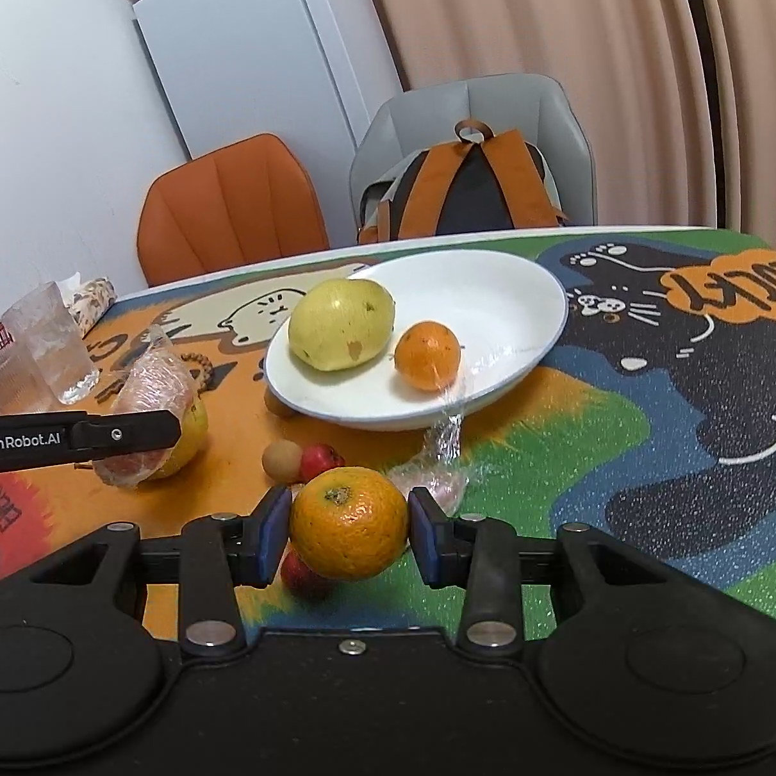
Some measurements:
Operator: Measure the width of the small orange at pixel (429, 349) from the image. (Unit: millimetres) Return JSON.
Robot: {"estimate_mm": 40}
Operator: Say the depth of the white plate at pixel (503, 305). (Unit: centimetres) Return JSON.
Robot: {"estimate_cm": 33.4}
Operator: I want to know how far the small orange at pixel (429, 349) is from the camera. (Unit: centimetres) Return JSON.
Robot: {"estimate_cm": 28.0}
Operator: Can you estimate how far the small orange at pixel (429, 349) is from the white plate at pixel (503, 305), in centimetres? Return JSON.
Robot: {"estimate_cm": 9.2}
